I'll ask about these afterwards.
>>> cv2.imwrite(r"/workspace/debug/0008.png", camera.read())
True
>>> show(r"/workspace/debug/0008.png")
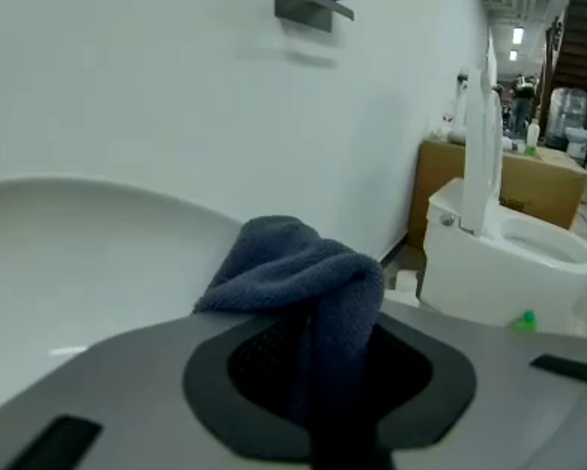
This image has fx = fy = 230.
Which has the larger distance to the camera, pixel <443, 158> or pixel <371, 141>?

Pixel <443, 158> is deeper.

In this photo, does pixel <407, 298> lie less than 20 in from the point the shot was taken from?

No

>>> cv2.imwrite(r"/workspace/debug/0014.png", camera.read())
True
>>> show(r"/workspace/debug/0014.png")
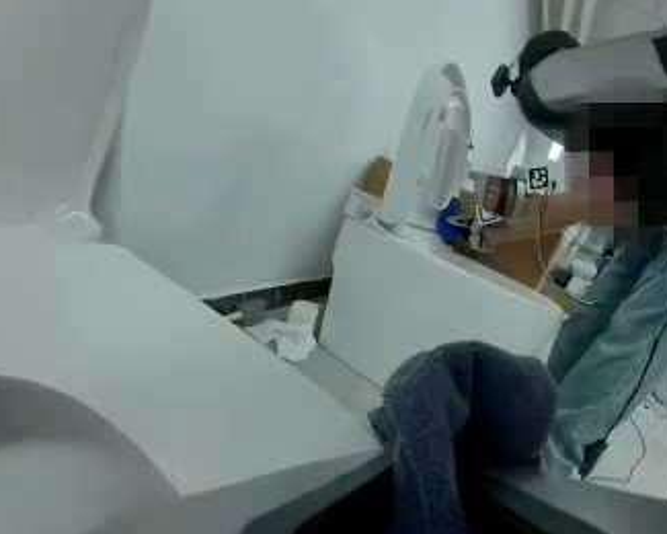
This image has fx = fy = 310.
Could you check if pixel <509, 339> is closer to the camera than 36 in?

Yes

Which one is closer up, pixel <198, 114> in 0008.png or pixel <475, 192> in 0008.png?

That would be pixel <198, 114> in 0008.png.

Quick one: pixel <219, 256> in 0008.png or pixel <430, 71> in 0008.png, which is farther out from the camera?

My answer is pixel <430, 71> in 0008.png.

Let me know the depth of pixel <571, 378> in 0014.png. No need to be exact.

Estimated at 25 in.

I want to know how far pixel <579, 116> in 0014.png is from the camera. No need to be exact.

It's about 4 in away.

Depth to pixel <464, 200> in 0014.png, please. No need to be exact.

About 42 in.

